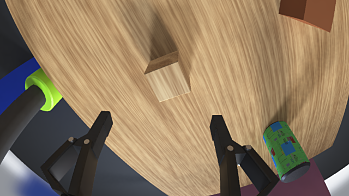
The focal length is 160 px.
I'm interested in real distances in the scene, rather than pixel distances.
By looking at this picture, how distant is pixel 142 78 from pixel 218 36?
0.132 m

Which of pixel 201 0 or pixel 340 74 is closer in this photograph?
pixel 201 0

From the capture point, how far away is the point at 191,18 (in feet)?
0.653

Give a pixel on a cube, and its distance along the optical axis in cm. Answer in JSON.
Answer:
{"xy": [168, 76], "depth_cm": 19.8}

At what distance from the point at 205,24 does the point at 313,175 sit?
2.757 ft

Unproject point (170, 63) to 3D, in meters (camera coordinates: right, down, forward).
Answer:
(-0.005, -0.042, 0.190)

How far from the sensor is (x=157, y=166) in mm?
393

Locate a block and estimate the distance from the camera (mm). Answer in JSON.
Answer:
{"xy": [310, 12], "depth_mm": 125}

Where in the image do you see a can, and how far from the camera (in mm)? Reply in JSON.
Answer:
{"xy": [285, 152], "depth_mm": 234}

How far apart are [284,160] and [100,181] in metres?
2.694

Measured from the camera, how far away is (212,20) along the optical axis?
199mm

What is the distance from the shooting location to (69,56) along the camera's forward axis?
23.0cm

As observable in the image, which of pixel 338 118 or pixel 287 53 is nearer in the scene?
pixel 287 53

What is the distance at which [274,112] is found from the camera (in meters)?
0.285

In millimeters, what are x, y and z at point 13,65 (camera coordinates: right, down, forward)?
(-1680, -345, 1053)

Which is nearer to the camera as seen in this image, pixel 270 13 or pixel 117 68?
pixel 270 13

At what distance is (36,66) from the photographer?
3.373 ft

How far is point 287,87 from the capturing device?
25.2cm

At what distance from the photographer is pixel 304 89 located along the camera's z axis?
25.2 cm

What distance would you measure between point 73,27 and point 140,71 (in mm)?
134
